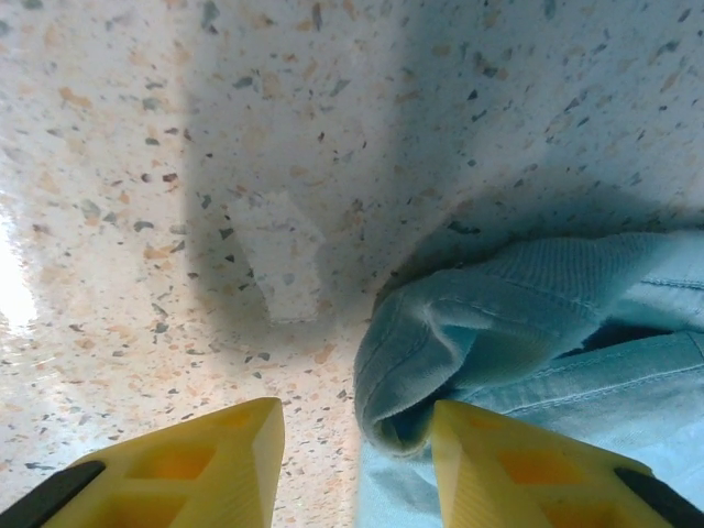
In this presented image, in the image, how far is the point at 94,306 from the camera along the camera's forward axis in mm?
80

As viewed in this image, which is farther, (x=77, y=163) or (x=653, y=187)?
(x=653, y=187)

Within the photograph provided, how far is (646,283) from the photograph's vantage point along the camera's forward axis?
100 mm

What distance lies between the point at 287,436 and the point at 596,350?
0.291ft

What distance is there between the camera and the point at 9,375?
8.5 centimetres

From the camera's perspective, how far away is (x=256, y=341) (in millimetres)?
97

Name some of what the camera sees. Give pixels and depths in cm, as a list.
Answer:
- pale t-shirt (440, 340): 8.3 cm

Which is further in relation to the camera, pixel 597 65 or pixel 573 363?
pixel 573 363

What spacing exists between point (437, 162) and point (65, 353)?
82 millimetres

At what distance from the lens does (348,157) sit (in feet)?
0.24

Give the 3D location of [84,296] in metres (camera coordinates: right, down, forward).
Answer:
(-0.049, 0.006, 0.078)

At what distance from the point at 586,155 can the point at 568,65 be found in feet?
0.07

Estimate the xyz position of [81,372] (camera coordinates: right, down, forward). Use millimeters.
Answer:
(-57, 23, 90)

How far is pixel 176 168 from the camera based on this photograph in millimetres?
67

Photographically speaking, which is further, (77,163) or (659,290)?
(659,290)

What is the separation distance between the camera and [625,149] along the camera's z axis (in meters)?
0.09

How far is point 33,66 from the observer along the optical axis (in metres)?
0.05
